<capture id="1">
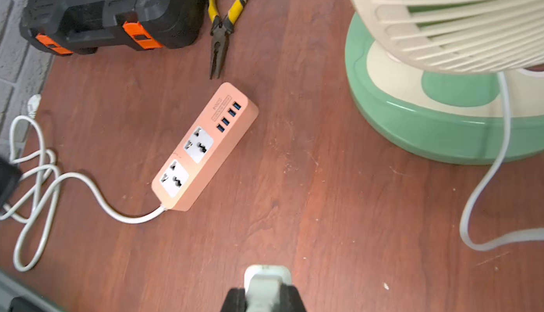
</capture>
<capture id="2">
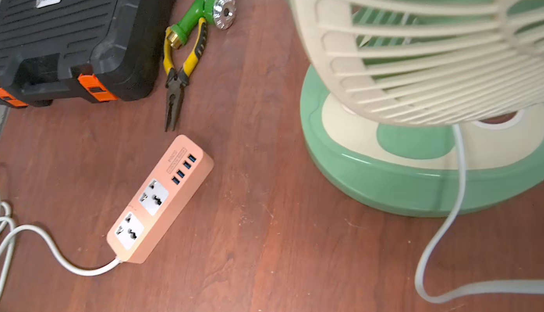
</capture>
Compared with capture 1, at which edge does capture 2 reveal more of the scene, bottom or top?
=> top
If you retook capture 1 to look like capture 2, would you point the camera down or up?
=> up
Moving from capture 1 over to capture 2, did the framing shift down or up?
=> up
